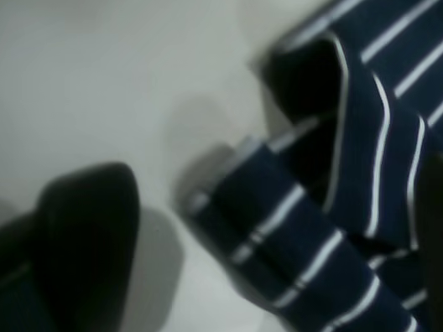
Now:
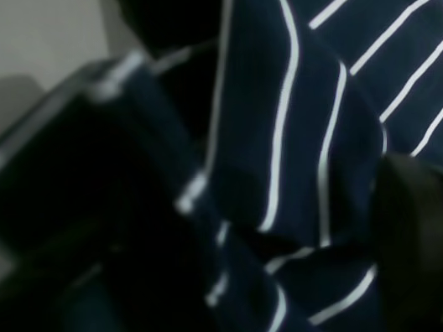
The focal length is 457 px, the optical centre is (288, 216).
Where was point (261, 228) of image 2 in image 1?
[366, 234]
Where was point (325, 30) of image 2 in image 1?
[407, 95]
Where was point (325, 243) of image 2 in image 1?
[414, 246]
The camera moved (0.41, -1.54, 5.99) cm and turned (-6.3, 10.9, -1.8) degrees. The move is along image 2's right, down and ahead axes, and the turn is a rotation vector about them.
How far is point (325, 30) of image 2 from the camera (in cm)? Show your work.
Same point in image 1: (407, 95)
Lens distortion: small
Without the rotation = (407, 95) rotated by (6.3, -10.9, 1.8) degrees = (324, 47)
Parallax in y = 47 − 30 = 17 px
Pixels from centre = 47 − 216 = -169 px
Depth = (focal length × move down − pixels from centre × move ahead) / parallax = (457 × (-1.54) − (-169) × 5.99) / 17 = (-703.78 − (-1012.31)) / 17 = 308.53 / 17 = 18.1 cm
